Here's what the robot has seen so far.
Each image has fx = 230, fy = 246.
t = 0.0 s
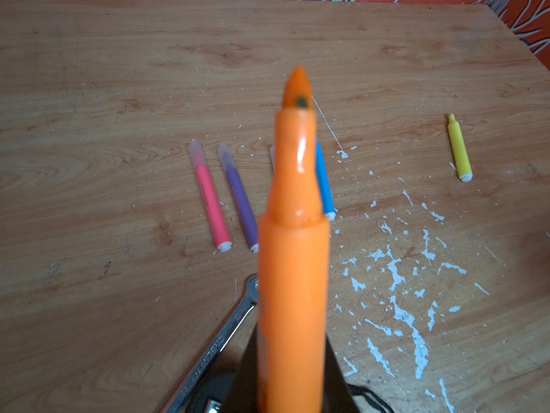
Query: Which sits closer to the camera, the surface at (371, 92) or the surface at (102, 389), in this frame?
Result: The surface at (102, 389).
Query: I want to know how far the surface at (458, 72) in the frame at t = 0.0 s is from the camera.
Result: 429 millimetres.
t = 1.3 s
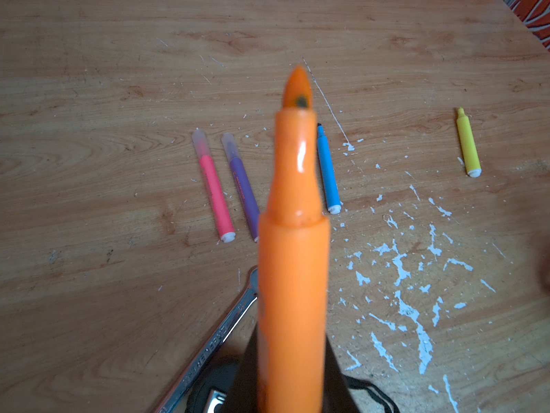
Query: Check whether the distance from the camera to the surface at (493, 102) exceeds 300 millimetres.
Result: Yes.
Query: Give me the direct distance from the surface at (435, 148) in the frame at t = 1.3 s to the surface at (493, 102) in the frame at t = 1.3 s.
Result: 179 millimetres.
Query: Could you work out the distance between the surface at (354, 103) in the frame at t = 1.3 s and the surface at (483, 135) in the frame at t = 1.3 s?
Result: 213 millimetres.
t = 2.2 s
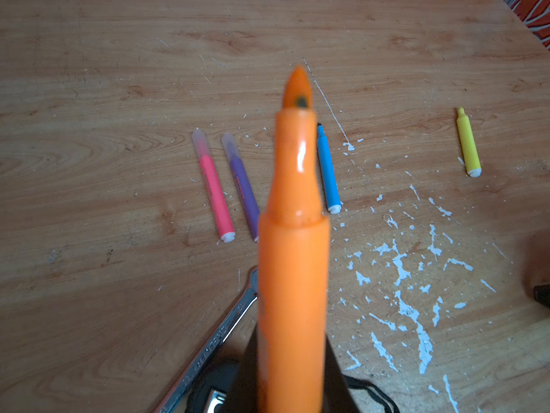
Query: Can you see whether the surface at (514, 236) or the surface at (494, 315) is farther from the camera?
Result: The surface at (514, 236).
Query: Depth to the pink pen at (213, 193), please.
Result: 255 millimetres.
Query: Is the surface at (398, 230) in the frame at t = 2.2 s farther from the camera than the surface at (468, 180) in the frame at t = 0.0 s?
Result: No.
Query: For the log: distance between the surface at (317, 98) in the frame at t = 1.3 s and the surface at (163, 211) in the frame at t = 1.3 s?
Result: 256 millimetres.
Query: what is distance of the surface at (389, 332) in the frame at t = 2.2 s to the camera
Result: 234 millimetres.
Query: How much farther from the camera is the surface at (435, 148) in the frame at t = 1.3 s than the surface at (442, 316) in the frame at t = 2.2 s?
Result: 87 millimetres.
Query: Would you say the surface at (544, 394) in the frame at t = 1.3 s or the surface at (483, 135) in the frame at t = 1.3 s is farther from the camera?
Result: The surface at (483, 135) in the frame at t = 1.3 s.
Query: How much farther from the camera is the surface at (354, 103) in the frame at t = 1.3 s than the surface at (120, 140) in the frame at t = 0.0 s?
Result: 53 millimetres.
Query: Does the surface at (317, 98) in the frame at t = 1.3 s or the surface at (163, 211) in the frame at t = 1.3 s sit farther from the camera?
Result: The surface at (317, 98) in the frame at t = 1.3 s.
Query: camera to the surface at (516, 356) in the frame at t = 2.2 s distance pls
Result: 237 millimetres.
